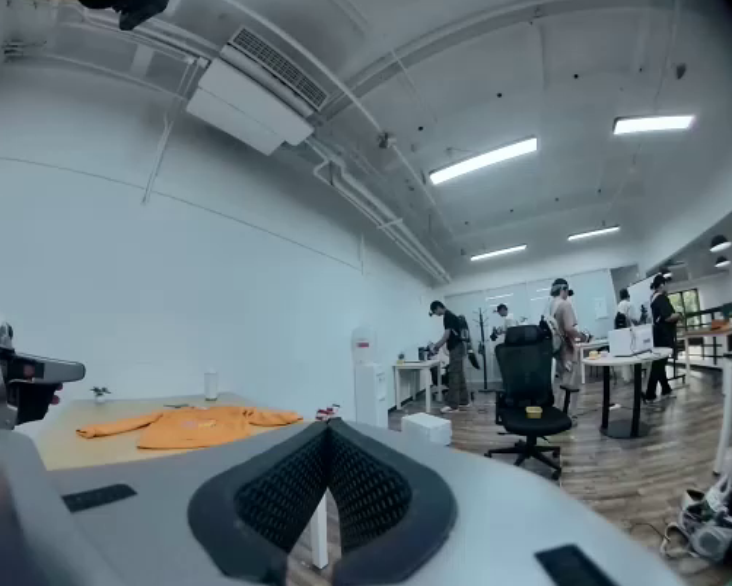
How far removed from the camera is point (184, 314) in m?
1.14

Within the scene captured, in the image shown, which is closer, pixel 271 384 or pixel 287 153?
pixel 271 384

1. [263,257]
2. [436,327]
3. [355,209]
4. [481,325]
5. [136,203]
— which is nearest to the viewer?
[136,203]

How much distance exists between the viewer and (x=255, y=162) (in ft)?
6.27

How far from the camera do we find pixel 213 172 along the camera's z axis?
1490 millimetres

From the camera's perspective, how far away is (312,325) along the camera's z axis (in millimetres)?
2169

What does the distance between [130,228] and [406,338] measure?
4192 mm

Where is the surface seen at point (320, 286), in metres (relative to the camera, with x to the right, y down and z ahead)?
(-0.501, -0.076, 2.388)

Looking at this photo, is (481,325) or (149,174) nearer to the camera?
(149,174)

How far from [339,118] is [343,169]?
0.83m

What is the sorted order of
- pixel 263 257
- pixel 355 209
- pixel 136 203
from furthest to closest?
pixel 355 209
pixel 263 257
pixel 136 203

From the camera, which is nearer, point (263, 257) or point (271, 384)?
point (271, 384)

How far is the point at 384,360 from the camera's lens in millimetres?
3289

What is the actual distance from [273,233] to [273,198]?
40.7 cm

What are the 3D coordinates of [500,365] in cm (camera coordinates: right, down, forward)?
(120.4, 60.5, 178.2)

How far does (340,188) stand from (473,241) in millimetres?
4172

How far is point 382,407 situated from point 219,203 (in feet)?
8.98

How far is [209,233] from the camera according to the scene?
4.579 ft

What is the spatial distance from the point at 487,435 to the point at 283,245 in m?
2.96

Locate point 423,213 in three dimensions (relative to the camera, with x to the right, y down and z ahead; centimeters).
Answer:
(124.9, -169.3, 464.9)

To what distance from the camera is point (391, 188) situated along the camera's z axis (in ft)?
10.54

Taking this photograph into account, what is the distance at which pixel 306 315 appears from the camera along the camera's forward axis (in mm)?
2129

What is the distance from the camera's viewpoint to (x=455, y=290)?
18.385ft
